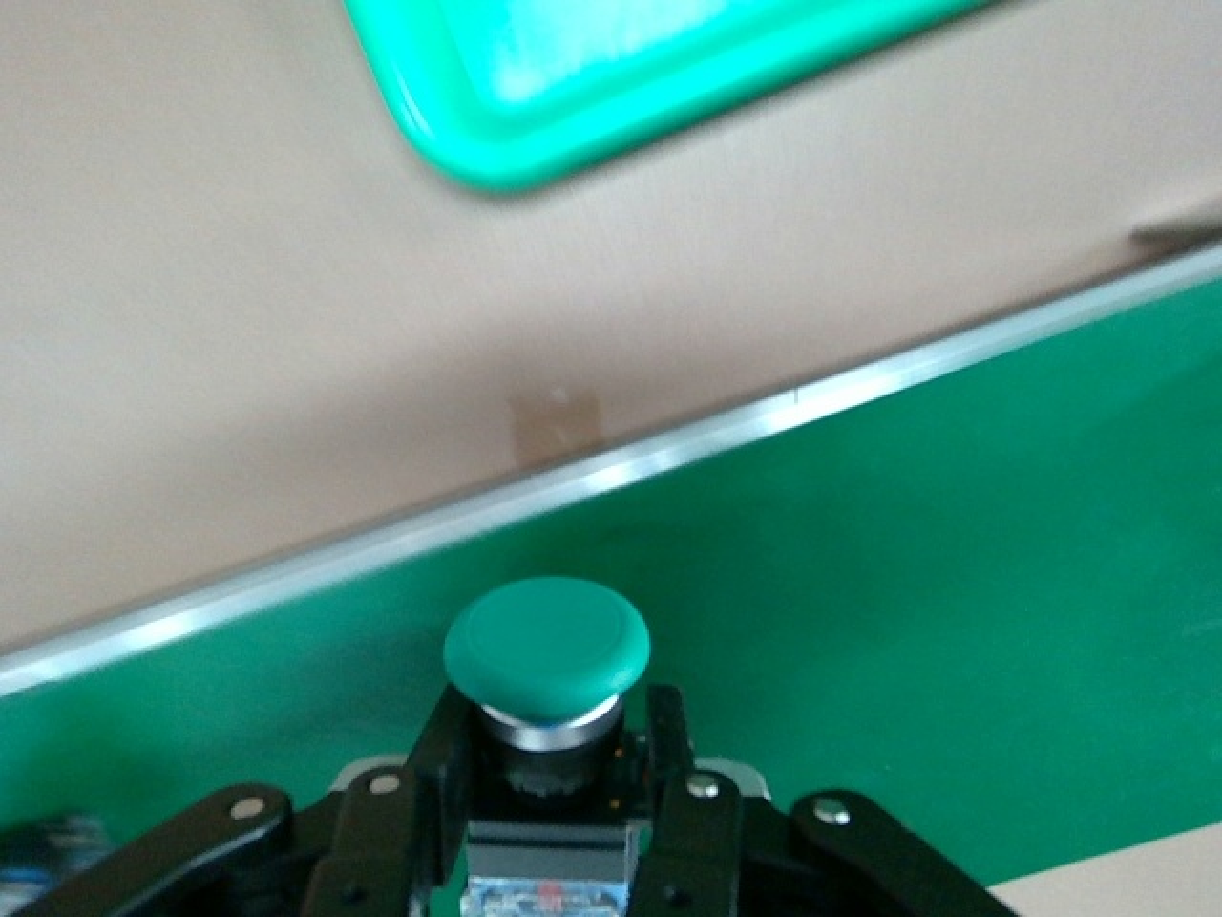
farther one between the green button at (541,650) and the green tray at (516,94)	the green tray
the green button at (541,650) width estimate	0.037 metres
